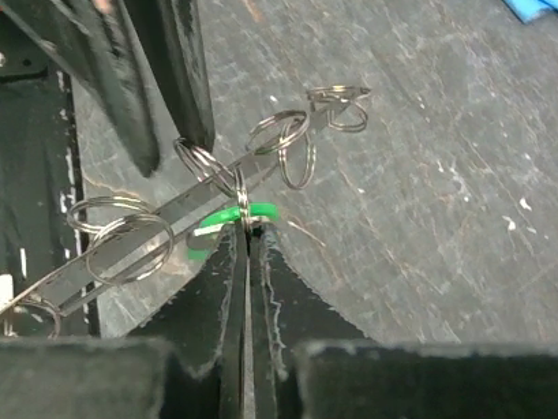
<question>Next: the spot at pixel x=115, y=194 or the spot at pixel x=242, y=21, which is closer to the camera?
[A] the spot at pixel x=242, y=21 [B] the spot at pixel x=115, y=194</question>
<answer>B</answer>
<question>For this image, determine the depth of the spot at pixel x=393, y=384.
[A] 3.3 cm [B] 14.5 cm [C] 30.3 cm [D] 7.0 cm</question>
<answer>A</answer>
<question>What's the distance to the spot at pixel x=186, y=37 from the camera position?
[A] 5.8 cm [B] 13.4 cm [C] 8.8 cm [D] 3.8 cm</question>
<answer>B</answer>
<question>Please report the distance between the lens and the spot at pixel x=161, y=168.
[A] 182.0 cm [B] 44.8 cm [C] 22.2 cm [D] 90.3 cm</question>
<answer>B</answer>
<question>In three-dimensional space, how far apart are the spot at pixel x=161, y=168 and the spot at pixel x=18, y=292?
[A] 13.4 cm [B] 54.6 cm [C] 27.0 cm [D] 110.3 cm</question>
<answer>A</answer>
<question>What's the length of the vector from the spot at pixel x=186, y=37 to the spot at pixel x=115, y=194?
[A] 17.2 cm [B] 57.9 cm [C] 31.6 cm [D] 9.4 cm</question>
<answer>C</answer>
